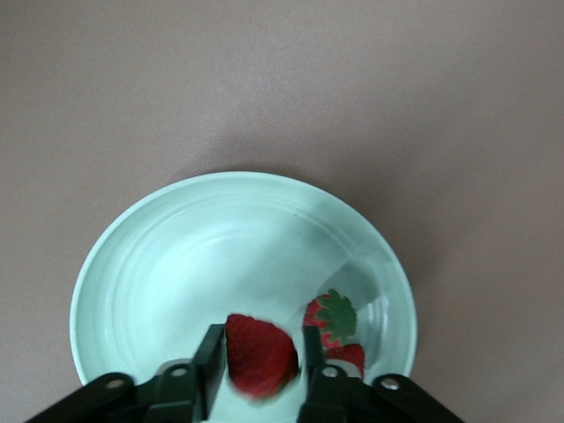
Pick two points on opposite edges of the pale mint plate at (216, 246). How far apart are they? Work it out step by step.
Physical span ~ 18.1 cm
Edge pixels: (77, 278), (404, 275)
Span in the image = sqrt((404 - 77)**2 + (278 - 275)**2) = 327 px
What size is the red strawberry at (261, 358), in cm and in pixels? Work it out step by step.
Physical span ~ 3.0 cm
Edge pixels: (258, 320), (265, 397)
Span in the image = sqrt((265 - 258)**2 + (397 - 320)**2) = 77 px
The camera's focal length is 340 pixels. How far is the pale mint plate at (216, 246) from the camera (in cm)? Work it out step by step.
Distance = focal length * physical span / span in the image = 340 * 18.1 / 327 = 18.8 cm
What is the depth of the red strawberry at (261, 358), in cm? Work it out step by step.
Distance = focal length * physical span / span in the image = 340 * 3.0 / 77 = 13.2 cm
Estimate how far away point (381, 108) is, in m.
0.20
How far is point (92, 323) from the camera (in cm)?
20.1
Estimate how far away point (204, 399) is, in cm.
12.4
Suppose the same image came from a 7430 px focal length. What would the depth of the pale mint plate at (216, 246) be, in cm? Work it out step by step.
Distance = focal length * physical span / span in the image = 7430 * 18.1 / 327 = 411.3 cm
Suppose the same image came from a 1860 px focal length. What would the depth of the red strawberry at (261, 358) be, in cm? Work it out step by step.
Distance = focal length * physical span / span in the image = 1860 * 3.0 / 77 = 72.5 cm
